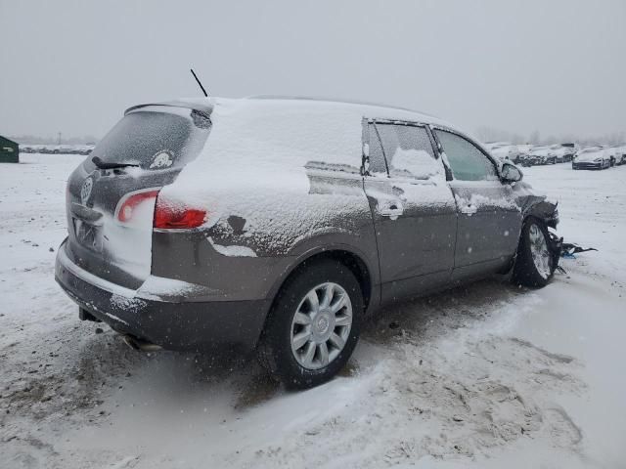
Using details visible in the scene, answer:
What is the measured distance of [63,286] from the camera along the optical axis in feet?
8.39

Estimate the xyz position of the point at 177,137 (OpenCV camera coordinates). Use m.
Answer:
(-0.72, -0.52, 2.32)

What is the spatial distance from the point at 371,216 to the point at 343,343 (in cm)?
82

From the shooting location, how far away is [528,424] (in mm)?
2318

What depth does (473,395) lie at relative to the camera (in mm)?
2582

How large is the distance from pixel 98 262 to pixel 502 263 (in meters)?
3.46

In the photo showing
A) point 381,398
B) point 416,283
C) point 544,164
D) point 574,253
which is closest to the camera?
point 381,398

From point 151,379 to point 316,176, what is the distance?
1655mm

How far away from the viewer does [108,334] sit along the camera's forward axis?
3.33 m

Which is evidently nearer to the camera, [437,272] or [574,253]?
[437,272]

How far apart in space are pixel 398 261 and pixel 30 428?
2.34 metres

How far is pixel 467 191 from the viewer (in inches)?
141

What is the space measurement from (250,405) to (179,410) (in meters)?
0.40

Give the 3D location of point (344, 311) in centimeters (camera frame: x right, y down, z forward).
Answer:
(20, 48, 272)

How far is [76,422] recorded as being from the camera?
2.34m

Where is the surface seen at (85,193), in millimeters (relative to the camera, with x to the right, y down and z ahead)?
(-1271, -227, 2430)

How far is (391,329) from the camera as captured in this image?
349cm

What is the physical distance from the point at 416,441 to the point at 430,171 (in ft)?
6.39

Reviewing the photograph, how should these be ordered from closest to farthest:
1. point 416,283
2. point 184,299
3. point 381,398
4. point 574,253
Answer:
point 184,299 → point 381,398 → point 416,283 → point 574,253

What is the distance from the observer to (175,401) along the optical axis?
2.54 m

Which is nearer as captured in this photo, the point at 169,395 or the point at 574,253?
the point at 169,395

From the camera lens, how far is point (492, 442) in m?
2.18

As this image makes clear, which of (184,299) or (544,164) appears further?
(544,164)
